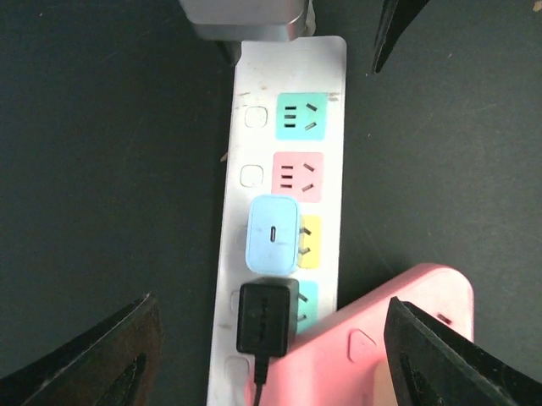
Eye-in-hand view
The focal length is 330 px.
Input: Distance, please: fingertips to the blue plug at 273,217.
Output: 86 millimetres
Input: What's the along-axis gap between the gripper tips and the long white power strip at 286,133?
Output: 153 millimetres
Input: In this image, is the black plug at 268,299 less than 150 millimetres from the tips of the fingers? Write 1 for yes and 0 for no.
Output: 1
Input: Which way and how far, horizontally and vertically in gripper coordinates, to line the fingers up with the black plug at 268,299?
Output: Left by 3 millimetres, down by 43 millimetres
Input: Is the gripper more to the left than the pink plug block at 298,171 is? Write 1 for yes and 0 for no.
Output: 1
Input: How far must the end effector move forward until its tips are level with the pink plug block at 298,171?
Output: 137 millimetres
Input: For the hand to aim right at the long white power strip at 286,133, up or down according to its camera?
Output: Up
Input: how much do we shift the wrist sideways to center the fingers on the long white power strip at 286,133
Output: Right by 7 millimetres
